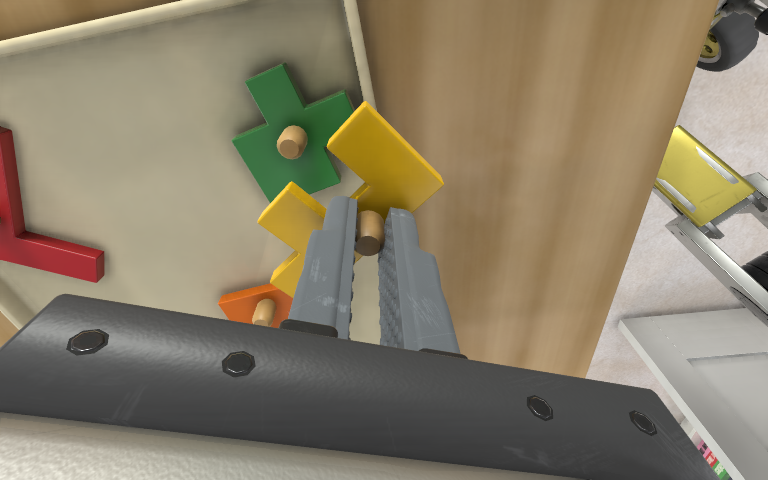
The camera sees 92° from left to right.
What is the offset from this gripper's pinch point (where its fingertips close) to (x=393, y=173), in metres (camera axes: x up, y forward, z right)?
(0.019, -0.009, 0.010)

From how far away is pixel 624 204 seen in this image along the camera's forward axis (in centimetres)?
23.6

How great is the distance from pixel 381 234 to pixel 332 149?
36mm

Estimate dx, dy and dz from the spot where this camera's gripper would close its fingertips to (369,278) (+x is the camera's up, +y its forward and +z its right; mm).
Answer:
(-33, 105, -4)

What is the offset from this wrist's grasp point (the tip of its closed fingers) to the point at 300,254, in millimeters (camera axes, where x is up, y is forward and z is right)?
(-13, 10, -30)

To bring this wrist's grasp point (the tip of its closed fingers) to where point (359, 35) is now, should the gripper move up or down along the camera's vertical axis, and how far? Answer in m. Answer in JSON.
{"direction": "up", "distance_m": 0.084}

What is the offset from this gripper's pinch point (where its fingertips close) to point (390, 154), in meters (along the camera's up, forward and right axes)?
(0.025, -0.013, 0.009)

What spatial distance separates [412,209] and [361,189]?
0.022 m

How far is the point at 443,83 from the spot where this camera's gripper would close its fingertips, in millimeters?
94

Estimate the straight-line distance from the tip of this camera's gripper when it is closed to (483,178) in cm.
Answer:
10.2

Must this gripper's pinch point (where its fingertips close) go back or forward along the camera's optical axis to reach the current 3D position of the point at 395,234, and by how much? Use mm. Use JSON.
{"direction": "back", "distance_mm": 22}

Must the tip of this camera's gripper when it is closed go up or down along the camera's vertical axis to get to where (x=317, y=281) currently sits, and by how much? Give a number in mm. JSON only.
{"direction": "down", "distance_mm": 17}

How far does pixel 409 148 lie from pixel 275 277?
3.26 inches

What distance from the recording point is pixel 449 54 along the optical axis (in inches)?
7.37

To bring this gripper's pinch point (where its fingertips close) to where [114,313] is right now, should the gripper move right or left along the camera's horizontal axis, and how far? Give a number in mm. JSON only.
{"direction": "left", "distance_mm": 35}

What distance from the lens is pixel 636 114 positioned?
0.206 metres

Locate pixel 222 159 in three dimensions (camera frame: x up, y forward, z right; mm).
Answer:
(45, 209, -90)

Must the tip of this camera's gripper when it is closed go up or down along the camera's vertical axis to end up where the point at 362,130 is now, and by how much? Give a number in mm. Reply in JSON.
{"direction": "up", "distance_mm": 33}

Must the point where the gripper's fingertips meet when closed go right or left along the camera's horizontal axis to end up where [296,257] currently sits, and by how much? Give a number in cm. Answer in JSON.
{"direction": "left", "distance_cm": 3.2}

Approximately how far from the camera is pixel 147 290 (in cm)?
25.8
